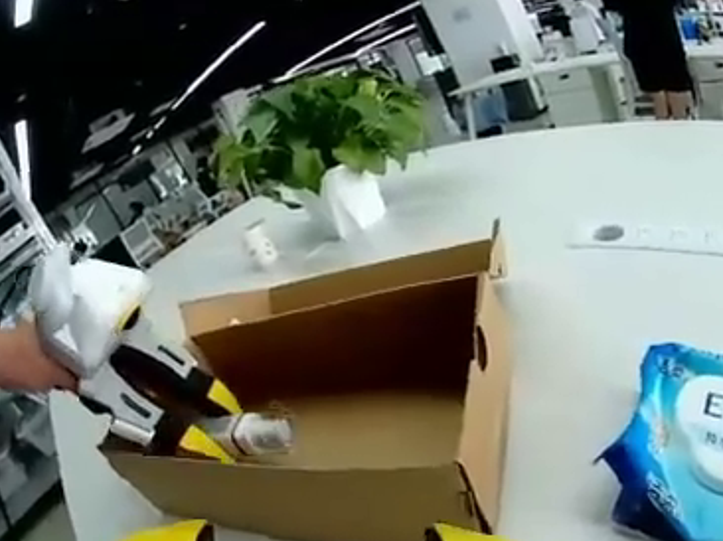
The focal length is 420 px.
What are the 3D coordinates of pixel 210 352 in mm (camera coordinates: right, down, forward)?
(-153, 81, 397)

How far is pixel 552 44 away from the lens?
4.486 meters

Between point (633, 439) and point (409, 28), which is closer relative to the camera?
point (633, 439)

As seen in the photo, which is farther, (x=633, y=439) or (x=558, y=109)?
(x=558, y=109)

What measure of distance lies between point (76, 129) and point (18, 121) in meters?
1.008

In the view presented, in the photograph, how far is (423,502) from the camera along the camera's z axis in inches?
6.39

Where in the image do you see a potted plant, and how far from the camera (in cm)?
[330, 151], 65.6 cm

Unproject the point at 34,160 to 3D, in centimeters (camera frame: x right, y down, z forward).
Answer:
(-393.7, -154.9, 387.9)

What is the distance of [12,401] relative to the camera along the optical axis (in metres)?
1.834

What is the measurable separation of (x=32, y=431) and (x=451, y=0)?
6412 mm

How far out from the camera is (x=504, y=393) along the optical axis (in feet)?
0.815

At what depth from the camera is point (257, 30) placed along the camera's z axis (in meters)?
4.672

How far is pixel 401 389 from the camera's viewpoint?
332 millimetres

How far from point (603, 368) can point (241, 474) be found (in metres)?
0.257

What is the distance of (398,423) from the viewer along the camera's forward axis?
29.9cm

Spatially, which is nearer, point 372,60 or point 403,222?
point 403,222

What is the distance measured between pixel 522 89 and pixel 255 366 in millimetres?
4672

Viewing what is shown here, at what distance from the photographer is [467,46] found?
16.486 ft
